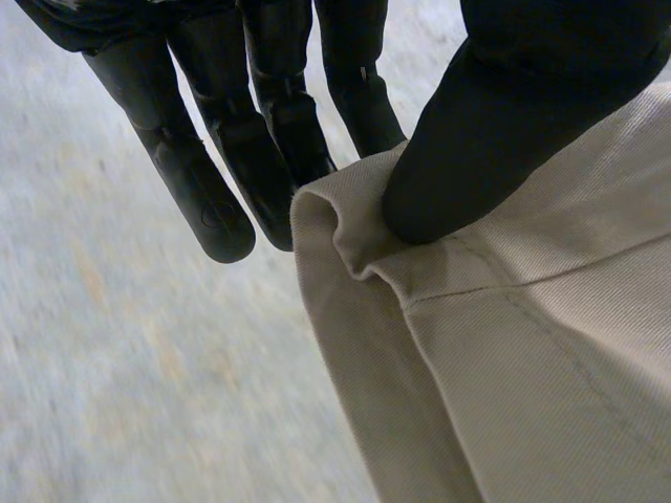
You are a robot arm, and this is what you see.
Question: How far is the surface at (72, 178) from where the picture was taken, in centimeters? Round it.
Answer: about 58 centimeters

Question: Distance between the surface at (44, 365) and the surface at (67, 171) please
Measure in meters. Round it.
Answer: about 0.27 meters

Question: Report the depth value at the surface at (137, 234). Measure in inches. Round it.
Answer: about 22 inches

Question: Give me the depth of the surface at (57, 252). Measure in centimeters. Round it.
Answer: about 55 centimeters

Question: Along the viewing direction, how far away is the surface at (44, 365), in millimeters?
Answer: about 505 millimeters

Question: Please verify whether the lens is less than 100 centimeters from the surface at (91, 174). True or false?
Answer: true

